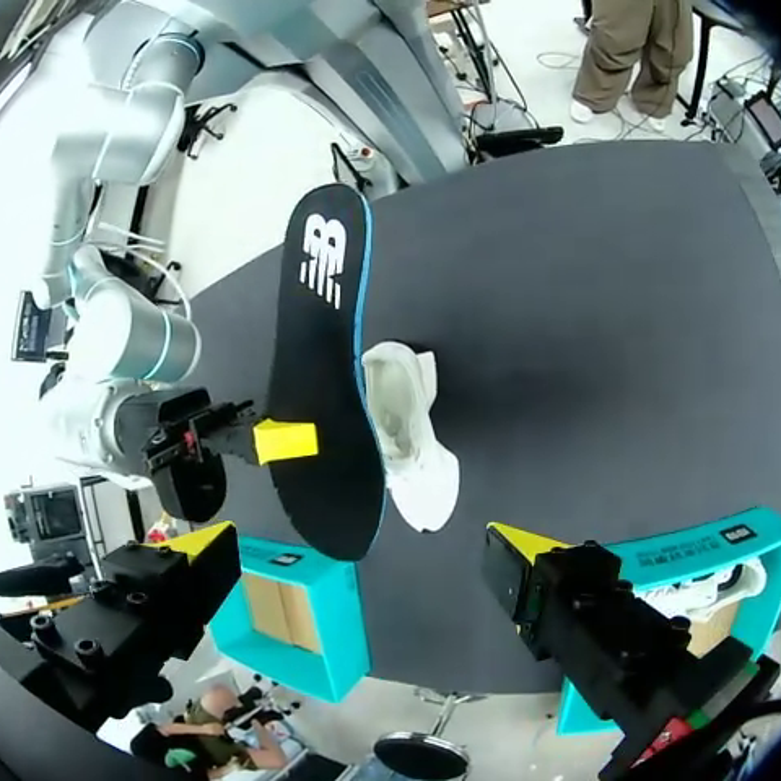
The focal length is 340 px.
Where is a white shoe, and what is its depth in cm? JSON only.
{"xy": [409, 431], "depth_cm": 43.9}
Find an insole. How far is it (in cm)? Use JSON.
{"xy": [326, 358], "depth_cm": 20.5}
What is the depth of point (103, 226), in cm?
212.8
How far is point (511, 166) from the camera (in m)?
0.453
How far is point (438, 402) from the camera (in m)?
0.529
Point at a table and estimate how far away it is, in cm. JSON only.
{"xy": [625, 326], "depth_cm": 38.3}
